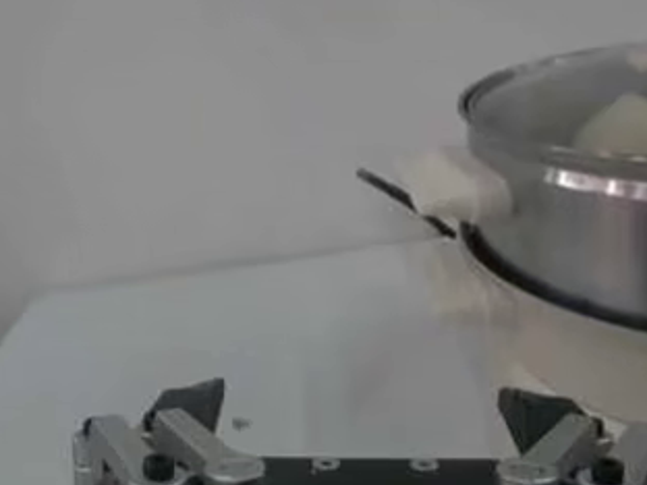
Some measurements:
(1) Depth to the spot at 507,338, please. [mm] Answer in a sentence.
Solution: Seen from the camera, the spot at 507,338 lies at a depth of 366 mm.
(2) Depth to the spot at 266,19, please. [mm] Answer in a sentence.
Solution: Seen from the camera, the spot at 266,19 lies at a depth of 661 mm.
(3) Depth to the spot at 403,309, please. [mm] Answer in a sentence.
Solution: Seen from the camera, the spot at 403,309 lies at a depth of 626 mm.
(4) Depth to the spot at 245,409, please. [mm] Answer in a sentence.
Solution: Seen from the camera, the spot at 245,409 lies at a depth of 520 mm.
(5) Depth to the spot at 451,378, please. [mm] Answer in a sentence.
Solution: Seen from the camera, the spot at 451,378 lies at a depth of 522 mm.
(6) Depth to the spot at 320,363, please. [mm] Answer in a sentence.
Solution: Seen from the camera, the spot at 320,363 lies at a depth of 563 mm.
